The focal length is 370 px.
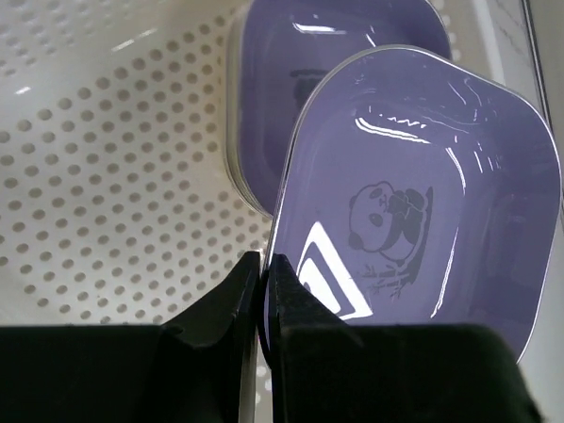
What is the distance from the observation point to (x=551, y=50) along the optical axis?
398 mm

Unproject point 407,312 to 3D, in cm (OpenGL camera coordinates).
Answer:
(5.8, -4.6, -16.8)

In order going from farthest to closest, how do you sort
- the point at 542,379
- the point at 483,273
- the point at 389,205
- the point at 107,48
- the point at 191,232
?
the point at 542,379 → the point at 191,232 → the point at 107,48 → the point at 483,273 → the point at 389,205

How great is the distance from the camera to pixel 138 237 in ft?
0.757

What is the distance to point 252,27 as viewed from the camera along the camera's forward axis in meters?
0.176

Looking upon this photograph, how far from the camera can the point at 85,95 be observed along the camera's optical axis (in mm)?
208

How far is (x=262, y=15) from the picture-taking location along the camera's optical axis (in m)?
0.175

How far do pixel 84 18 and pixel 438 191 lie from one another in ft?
0.644

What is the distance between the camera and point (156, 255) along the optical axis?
237 mm

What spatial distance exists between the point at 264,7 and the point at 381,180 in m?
0.100

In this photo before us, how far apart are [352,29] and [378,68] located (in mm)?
62

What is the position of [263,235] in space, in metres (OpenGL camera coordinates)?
(-0.014, -0.017, -0.271)

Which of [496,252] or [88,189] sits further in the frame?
[88,189]

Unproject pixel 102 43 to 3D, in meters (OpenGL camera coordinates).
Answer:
(-0.099, 0.092, -0.203)

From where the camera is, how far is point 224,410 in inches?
2.45

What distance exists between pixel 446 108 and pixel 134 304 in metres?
0.210

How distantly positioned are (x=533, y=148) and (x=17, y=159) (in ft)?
0.843

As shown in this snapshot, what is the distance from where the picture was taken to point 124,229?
22.7cm

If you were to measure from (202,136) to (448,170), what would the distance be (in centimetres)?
15.0

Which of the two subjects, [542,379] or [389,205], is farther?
[542,379]

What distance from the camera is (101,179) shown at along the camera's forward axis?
21.7 centimetres

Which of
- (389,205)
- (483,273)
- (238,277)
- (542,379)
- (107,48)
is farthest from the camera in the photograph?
(542,379)
